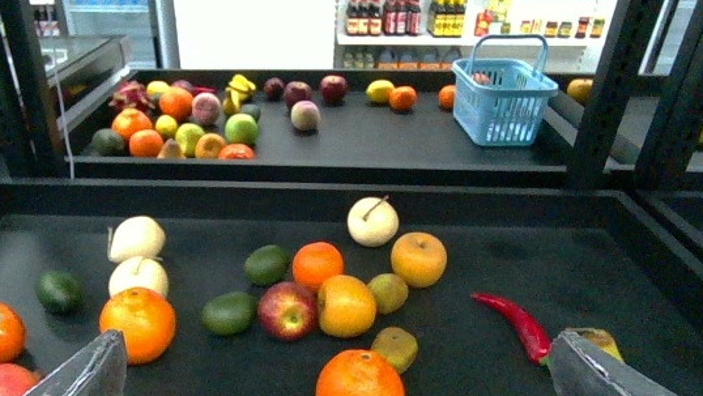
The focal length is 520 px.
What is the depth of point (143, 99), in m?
1.400
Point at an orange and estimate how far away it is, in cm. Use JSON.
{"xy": [359, 391], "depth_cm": 54.6}
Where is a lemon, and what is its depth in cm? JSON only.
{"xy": [379, 90], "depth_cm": 158.2}
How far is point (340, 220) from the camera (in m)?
0.976
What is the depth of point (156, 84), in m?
1.579
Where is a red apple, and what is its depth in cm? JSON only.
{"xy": [286, 309], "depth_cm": 68.1}
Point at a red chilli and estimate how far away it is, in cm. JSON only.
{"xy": [533, 337], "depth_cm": 67.8}
